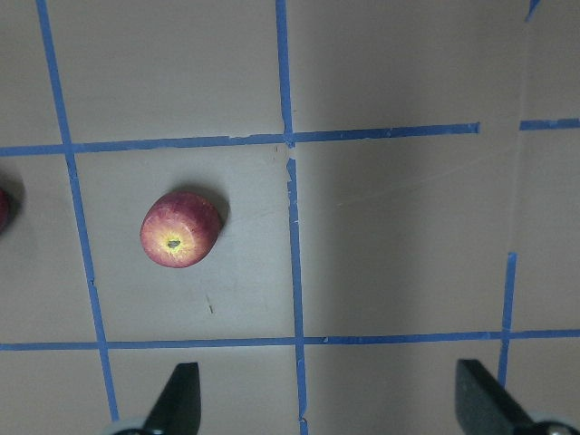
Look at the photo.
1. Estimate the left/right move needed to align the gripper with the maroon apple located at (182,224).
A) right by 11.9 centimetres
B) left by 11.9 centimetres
B
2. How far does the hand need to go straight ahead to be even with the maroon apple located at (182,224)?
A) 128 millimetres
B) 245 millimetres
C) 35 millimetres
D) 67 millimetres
B
